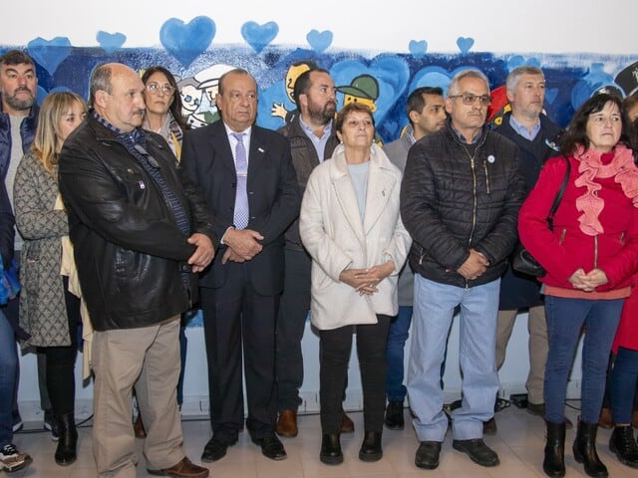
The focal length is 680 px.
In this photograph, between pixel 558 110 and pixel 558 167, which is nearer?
pixel 558 167

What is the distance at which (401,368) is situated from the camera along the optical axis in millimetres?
3836

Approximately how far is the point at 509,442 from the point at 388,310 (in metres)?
1.07

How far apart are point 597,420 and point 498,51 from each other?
221 cm

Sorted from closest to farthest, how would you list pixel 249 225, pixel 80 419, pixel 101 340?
1. pixel 101 340
2. pixel 249 225
3. pixel 80 419

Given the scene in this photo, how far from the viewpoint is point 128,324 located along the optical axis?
2.71 metres

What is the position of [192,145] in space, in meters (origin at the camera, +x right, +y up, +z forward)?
(-0.62, 0.46, 3.34)

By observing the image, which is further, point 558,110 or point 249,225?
point 558,110

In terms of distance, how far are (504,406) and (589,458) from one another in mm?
902

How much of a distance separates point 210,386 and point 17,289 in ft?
3.49

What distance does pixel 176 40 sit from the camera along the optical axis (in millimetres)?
3789

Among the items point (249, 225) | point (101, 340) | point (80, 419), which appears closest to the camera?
point (101, 340)

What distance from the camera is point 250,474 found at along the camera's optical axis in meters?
3.22

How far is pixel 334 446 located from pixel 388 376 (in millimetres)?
616

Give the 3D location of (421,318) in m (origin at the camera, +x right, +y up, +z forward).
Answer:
(0.49, -0.38, 3.29)

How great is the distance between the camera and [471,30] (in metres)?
4.08

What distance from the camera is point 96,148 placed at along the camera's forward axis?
268cm

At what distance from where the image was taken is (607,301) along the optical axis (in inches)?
122

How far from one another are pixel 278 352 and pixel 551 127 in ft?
6.50

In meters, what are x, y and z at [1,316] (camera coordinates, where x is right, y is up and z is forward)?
(-1.56, -0.38, 3.35)

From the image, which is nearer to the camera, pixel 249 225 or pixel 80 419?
pixel 249 225

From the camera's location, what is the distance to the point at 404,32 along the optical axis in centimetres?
400

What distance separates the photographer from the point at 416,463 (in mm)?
3309
